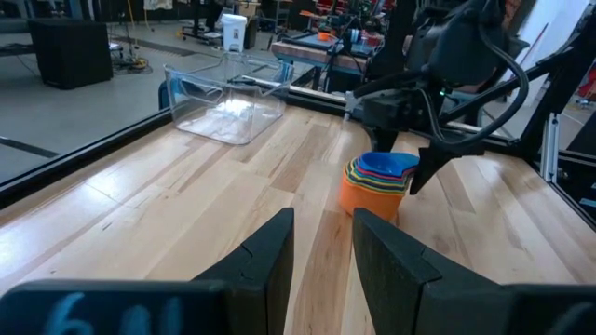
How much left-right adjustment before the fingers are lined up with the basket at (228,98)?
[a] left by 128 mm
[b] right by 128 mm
[a]
